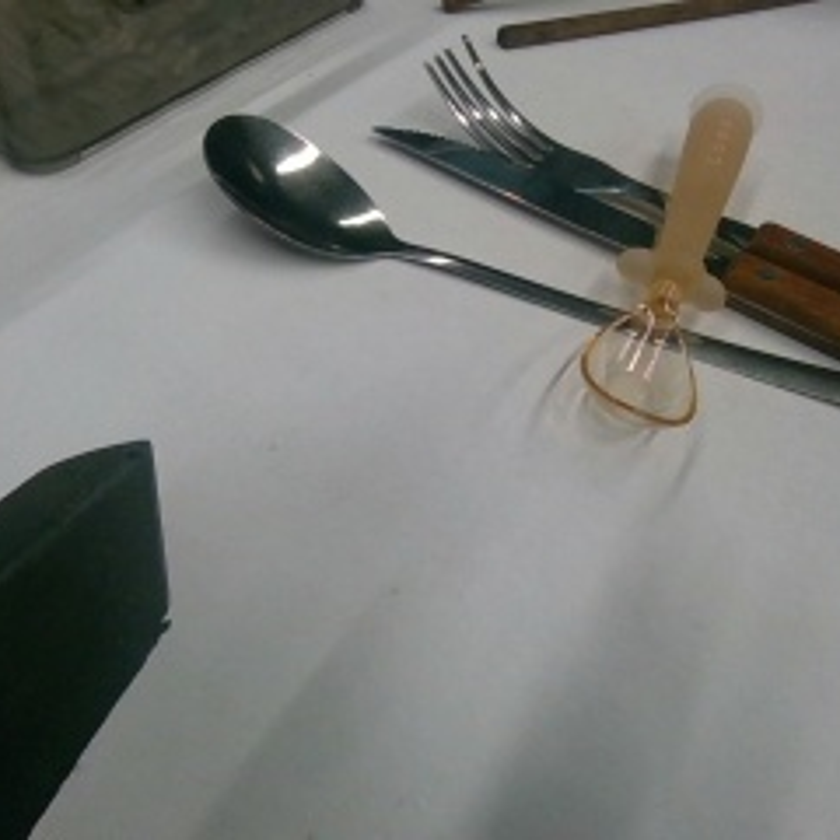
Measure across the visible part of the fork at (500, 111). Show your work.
Real span ≈ 6.8 cm
Opposite edges: (436, 60), (608, 198)
Apparent span = √((608 − 436)² + (198 − 60)²) = 221 px
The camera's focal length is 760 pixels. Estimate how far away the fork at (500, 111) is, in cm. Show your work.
Depth = focal length × real span / apparent span = 760 × 6.8 / 221 = 23.4 cm
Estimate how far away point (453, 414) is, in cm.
16.7
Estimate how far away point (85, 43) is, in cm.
18.9
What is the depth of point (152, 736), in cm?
12.0
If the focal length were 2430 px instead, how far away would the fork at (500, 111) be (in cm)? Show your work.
Depth = focal length × real span / apparent span = 2430 × 6.8 / 221 = 74.8 cm
